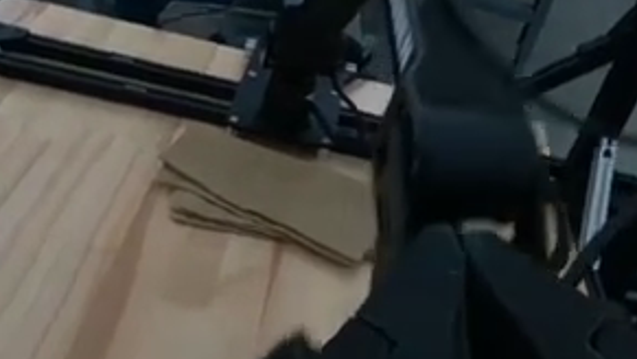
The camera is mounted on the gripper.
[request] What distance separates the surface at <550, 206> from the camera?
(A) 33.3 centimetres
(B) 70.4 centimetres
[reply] (A)
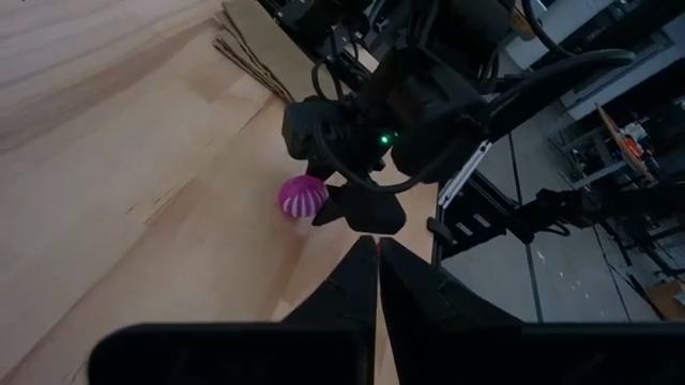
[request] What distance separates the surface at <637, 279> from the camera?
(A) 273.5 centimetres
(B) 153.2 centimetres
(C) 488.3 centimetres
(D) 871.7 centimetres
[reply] (C)
